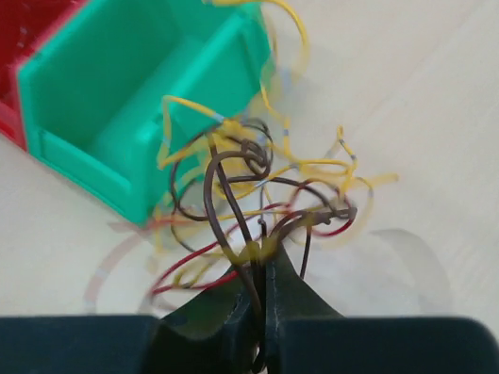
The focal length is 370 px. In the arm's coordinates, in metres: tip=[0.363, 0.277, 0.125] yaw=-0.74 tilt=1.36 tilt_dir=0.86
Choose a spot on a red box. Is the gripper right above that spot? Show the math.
Red box: at (22, 8)
Spot straight below the gripper: (293, 304)
Offset right in the image ≈ -0.232 m
Offset up in the image ≈ 0.258 m
Image right, in the arm's axes = (cos(yaw), sin(yaw)) = (cos(-0.74), sin(-0.74)) = (0.738, -0.674)
Image up, in the arm's axes = (-sin(yaw), cos(yaw)) = (0.674, 0.738)
Move = offset right × image right + offset up × image up = -0.232 × (0.738, -0.674) + 0.258 × (0.674, 0.738) = (0.003, 0.347) m
Goal = tip + move = (0.363, 0.277) + (0.003, 0.347) = (0.366, 0.624) m
Length of the move = √(0.003² + 0.347²) = 0.347 m
Lined up (within 0.02 m)? 0.347 ≥ 0.02, so no
